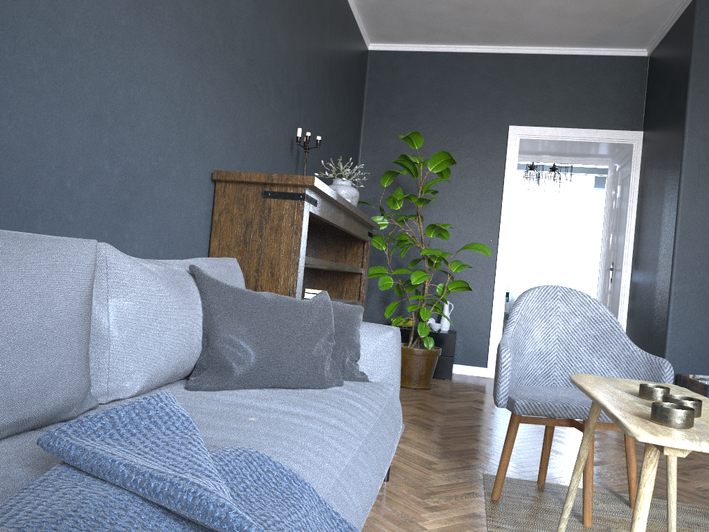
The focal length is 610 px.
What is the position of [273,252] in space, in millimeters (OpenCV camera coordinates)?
(-343, -99, 2609)

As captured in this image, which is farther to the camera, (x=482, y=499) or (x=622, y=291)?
(x=622, y=291)

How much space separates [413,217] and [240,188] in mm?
2291

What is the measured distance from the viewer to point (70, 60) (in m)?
1.69

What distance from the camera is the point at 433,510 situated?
209 centimetres

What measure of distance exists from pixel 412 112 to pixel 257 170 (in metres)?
2.91

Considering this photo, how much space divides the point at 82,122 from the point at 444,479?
5.98 ft

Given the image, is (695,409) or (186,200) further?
(186,200)

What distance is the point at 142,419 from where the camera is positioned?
3.10 ft

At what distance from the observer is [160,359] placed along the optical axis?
1.53 m

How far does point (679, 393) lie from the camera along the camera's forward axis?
1.54 metres

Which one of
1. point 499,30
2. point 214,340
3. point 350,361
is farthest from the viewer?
point 499,30

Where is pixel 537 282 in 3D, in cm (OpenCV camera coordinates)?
(294, 10, 984)

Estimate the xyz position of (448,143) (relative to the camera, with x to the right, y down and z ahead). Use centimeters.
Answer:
(87, -122, 567)

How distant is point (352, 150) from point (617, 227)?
2.75 metres

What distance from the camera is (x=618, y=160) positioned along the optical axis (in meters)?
6.06

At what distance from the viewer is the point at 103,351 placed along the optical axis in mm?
1448

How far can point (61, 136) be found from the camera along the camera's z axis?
66.4 inches

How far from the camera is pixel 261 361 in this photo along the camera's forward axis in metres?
1.68

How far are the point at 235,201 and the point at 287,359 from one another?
1.11m

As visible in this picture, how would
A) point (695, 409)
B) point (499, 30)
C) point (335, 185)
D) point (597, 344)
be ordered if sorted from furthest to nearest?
point (499, 30) → point (335, 185) → point (597, 344) → point (695, 409)

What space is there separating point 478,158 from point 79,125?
4359mm

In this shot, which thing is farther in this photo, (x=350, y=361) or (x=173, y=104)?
(x=173, y=104)
